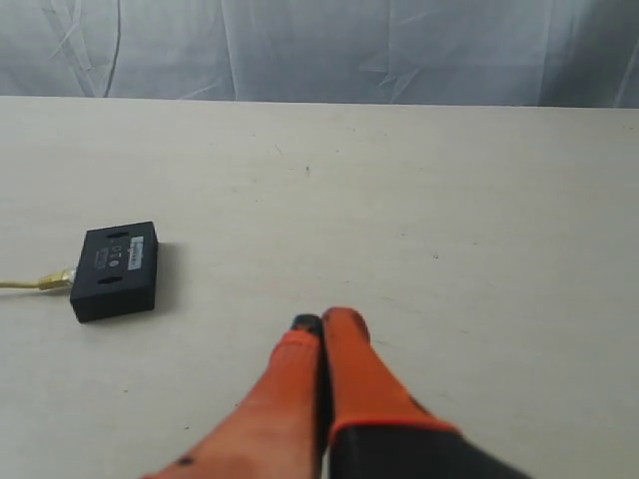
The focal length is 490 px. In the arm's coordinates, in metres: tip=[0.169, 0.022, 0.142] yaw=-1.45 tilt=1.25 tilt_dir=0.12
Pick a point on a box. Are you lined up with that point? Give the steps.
Box: pixel (117, 266)
Spot straight below the gripper: below the image
Error right in the image ≈ -0.148 m
Error up in the image ≈ 0.197 m
Image right, in the arm's axes = (cos(yaw), sin(yaw)) = (cos(-1.45), sin(-1.45)) = (0.121, -0.993)
Image up, in the arm's axes = (-sin(yaw), cos(yaw)) = (0.993, 0.121)
Move = error right × image right + error up × image up = -0.148 × (0.121, -0.993) + 0.197 × (0.993, 0.121) = (0.178, 0.171) m
New position = tip + move = (0.169, 0.022) + (0.178, 0.171) = (0.347, 0.193) m
Distance to move = √(0.178² + 0.171²) = 0.247 m
Lined up (within 0.02 m)? 0.247 ≥ 0.02, so no
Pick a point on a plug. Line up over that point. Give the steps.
Plug: pixel (54, 281)
Spot straight below the gripper: below the image
Error right in the image ≈ -0.200 m
Error up in the image ≈ 0.197 m
Image right, in the arm's axes = (cos(yaw), sin(yaw)) = (cos(-1.45), sin(-1.45)) = (0.121, -0.993)
Image up, in the arm's axes = (-sin(yaw), cos(yaw)) = (0.993, 0.121)
Move = error right × image right + error up × image up = -0.200 × (0.121, -0.993) + 0.197 × (0.993, 0.121) = (0.171, 0.222) m
New position = tip + move = (0.169, 0.022) + (0.171, 0.222) = (0.340, 0.244) m
Distance to move = √(0.171² + 0.222²) = 0.280 m
Already lined up (within 0.02 m)? 0.280 ≥ 0.02, so no
